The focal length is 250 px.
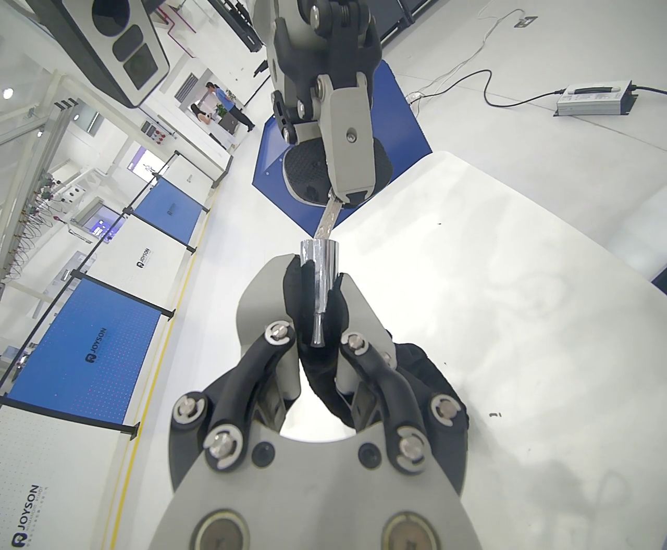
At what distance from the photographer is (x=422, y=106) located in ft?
6.111

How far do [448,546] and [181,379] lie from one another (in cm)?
267.7

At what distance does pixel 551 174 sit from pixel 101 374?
11.989ft

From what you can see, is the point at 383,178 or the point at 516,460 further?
the point at 516,460

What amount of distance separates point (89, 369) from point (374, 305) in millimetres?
3063

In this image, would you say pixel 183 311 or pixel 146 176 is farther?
pixel 146 176

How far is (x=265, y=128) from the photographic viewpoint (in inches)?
40.42

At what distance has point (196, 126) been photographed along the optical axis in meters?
5.698

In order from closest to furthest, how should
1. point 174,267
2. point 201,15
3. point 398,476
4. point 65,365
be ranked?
point 398,476
point 65,365
point 174,267
point 201,15

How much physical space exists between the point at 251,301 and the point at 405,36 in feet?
13.964

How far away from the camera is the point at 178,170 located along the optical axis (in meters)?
5.309

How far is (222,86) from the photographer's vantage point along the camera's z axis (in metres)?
5.807

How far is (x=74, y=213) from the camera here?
14.589 feet

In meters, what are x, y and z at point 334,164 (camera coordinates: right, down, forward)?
(0.007, -0.054, 0.117)

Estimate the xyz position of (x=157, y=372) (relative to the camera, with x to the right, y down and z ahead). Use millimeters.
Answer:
(-1792, 1023, 2691)

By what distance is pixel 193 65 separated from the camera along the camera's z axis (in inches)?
208.26

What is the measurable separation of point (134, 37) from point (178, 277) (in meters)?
4.294

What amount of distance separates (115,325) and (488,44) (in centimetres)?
433.9

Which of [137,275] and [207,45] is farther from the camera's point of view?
[207,45]

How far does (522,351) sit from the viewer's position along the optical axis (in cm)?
27.8

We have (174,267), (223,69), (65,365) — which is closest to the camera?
(65,365)

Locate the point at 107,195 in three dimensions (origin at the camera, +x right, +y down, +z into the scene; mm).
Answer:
(-4351, -1730, 4890)

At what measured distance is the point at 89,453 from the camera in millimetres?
2033
